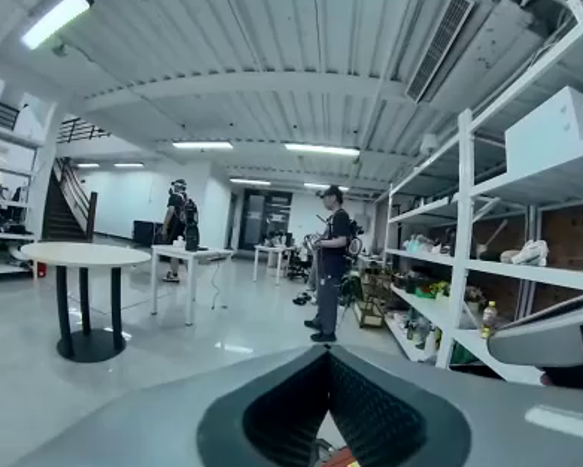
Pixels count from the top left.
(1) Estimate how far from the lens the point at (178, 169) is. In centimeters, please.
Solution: 522.3 centimeters
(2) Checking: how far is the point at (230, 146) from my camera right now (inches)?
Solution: 151.7 inches
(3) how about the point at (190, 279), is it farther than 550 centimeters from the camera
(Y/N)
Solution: N
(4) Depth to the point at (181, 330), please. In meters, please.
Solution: 2.058 meters
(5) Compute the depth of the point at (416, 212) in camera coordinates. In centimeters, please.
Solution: 194.4 centimeters
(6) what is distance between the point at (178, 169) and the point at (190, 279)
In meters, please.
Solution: 3.995 meters
